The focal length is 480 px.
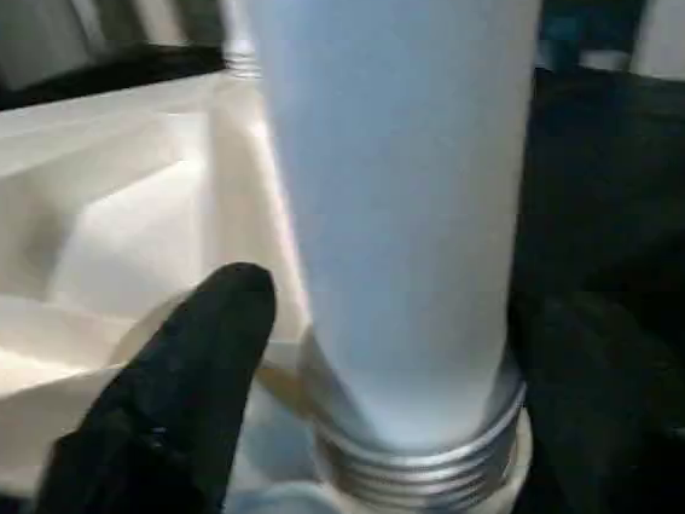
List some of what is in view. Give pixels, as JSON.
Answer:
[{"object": "threaded round leg", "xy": [388, 180]}]

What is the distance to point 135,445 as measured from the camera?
0.06 metres

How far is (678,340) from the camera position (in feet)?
0.54

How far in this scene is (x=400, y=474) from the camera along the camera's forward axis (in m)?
0.09

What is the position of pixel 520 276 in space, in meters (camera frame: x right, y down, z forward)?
(0.075, 0.008, 0.199)

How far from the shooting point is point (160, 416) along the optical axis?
61 mm

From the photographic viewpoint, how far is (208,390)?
0.07 m

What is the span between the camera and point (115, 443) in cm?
5.6

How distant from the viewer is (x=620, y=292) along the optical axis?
186 millimetres

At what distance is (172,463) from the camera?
0.06 m

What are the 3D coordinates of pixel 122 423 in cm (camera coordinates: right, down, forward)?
(-2.7, 2.0, 5.8)
